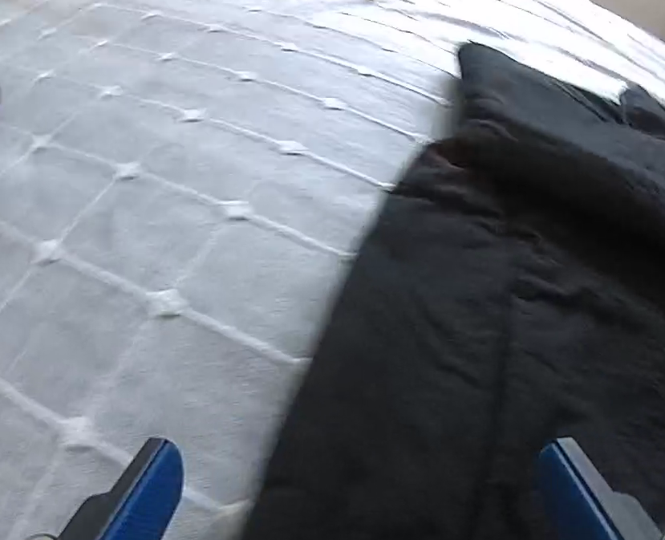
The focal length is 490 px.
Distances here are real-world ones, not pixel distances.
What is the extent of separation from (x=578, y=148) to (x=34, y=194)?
0.33m

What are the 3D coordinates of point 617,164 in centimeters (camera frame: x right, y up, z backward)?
(18.5, 7.3, -28.1)

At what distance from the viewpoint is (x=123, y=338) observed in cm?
19.2

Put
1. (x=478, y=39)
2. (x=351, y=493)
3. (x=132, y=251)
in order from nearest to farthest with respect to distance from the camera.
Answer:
(x=351, y=493)
(x=132, y=251)
(x=478, y=39)

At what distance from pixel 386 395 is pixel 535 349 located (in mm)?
78

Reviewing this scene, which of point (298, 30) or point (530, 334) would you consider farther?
point (298, 30)

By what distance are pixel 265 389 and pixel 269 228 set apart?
8.9cm

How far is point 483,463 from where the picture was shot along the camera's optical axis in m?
0.16

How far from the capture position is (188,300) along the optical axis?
0.21 m

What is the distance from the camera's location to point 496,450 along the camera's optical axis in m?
0.17

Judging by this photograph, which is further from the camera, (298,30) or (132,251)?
(298,30)

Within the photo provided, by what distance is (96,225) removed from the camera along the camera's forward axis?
0.23 m

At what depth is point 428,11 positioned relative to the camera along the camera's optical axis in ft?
1.74

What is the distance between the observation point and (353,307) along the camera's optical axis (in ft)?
0.67

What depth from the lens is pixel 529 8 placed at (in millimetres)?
724

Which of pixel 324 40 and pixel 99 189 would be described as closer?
pixel 99 189

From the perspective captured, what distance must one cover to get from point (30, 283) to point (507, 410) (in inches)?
8.53

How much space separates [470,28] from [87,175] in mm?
467

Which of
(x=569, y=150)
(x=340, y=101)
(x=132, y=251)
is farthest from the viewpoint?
(x=340, y=101)

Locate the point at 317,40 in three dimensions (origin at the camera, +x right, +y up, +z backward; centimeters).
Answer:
(-1.5, 20.3, -40.3)

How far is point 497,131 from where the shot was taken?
28.0 centimetres

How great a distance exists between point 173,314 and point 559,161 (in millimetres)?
233

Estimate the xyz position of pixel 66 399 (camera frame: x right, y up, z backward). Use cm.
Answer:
(-10.5, -4.8, -16.9)
